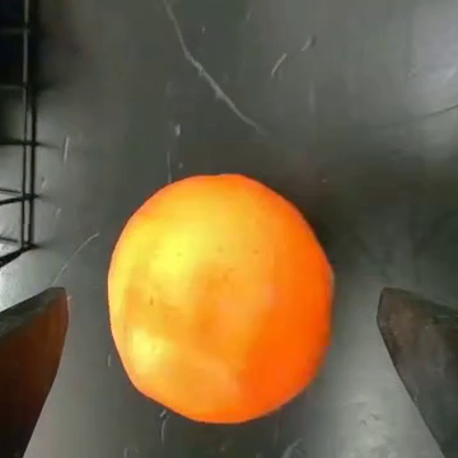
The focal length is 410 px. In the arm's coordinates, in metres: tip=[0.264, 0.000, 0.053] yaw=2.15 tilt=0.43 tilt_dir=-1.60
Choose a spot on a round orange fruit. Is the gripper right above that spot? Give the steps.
Round orange fruit: at (210, 280)
Spot straight below the gripper: (226, 304)
Gap right in the picture ≈ -0.002 m
Gap up in the picture ≈ 0.008 m
Picture right, in the arm's axes = (cos(yaw), sin(yaw)) = (cos(2.15), sin(2.15)) = (-0.547, 0.837)
Picture up, in the arm's axes = (-sin(yaw), cos(yaw)) = (-0.837, -0.547)
Move = gap right × picture right + gap up × picture up = -0.002 × (-0.547, 0.837) + 0.008 × (-0.837, -0.547) = (-0.006, -0.006) m
New position = tip + move = (0.264, 0.000) + (-0.006, -0.006) = (0.258, -0.006) m
Distance to move = √((-0.006)² + (-0.006)²) = 0.008 m
Lined up (within 0.02 m)? 0.008 < 0.02, so yes
